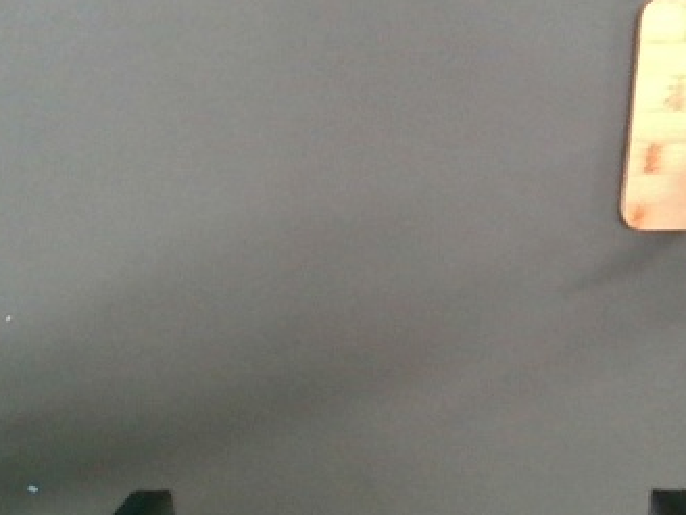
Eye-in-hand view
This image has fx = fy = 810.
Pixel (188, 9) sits 540 millimetres from the camera.
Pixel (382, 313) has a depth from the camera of 608 millimetres.
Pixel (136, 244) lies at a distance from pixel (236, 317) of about 89 millimetres.
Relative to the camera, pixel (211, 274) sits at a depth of 608 millimetres.
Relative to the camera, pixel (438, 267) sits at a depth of 590 millimetres.
